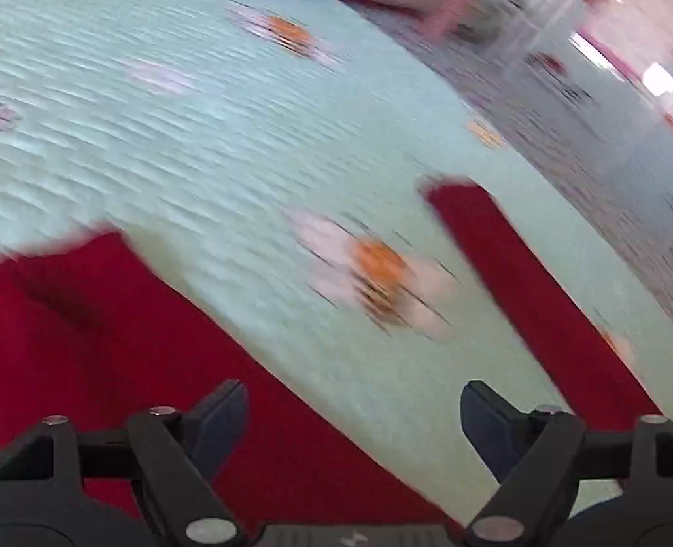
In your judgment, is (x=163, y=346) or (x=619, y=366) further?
(x=619, y=366)

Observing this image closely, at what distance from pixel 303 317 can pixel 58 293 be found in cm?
13.6

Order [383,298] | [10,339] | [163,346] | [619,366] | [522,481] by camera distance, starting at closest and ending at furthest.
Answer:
1. [522,481]
2. [10,339]
3. [163,346]
4. [383,298]
5. [619,366]

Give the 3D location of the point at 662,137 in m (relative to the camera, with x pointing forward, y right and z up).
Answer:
(1.836, 1.521, 0.636)

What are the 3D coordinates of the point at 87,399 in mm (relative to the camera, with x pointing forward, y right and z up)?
(164, -95, -48)

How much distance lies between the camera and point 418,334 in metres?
0.323

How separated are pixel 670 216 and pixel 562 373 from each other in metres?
2.137

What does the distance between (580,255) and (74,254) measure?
2.155 ft

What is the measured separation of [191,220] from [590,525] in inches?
10.19

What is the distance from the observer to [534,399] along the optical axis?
34.8 cm

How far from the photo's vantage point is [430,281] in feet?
1.231

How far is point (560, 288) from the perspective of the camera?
0.497m

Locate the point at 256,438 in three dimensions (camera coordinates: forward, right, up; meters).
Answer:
(0.207, -0.036, -0.073)

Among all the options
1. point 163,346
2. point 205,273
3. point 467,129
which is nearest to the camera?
point 163,346

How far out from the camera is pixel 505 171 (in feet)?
2.261

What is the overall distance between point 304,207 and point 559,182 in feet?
2.435

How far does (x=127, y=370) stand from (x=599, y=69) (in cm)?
233.3

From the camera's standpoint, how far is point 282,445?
0.213 metres

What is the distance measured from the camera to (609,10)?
172.4 centimetres

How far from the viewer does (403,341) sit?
31.0 cm

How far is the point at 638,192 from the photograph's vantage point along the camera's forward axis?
78.47 inches

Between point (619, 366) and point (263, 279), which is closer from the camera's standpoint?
point (263, 279)

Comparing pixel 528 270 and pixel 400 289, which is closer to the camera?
pixel 400 289
